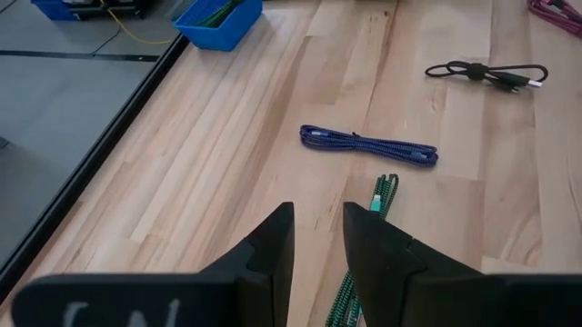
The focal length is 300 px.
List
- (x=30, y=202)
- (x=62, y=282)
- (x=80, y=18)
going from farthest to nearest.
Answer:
(x=80, y=18), (x=30, y=202), (x=62, y=282)

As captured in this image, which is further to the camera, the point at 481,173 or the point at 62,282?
the point at 481,173

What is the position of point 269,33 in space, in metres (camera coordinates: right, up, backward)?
(-0.044, 0.245, -0.541)

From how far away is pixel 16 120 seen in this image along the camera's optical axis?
2.264 meters

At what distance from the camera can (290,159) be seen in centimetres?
38.0

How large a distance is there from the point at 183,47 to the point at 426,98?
1.534 ft

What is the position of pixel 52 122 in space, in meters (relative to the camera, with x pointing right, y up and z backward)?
(-1.764, 0.322, -2.132)

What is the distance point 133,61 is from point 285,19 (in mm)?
2210

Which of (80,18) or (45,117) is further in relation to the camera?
(80,18)

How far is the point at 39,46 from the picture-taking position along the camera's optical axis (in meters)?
2.864

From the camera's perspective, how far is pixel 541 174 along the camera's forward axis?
29.4 centimetres

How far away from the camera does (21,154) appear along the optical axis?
6.599 feet

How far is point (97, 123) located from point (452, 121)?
7.352 feet

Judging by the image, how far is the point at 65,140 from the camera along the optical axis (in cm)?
197.3

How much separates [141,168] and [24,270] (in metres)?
0.198

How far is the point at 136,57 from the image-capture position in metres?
2.307

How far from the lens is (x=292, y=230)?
3.42 inches
